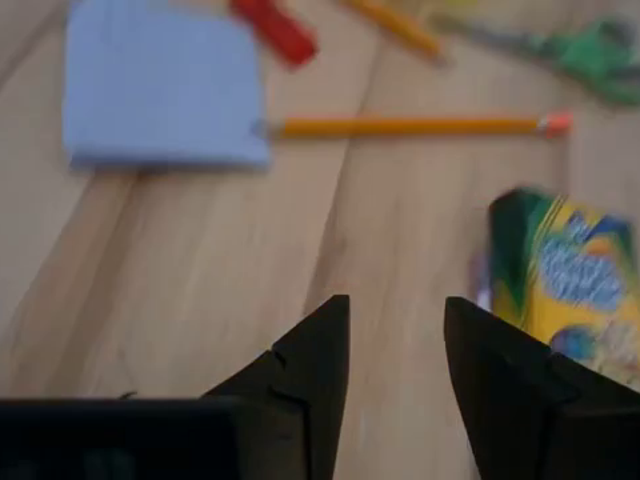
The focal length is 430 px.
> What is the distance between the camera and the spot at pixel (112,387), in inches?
Approx. 6.1 in
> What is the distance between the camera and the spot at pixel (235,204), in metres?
Approx. 0.191 m
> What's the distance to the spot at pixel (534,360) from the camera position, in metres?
Approx. 0.067 m
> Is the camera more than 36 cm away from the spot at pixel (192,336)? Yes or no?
No
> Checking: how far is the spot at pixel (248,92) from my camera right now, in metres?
Approx. 0.209 m
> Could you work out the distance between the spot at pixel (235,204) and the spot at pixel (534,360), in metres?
Approx. 0.146 m
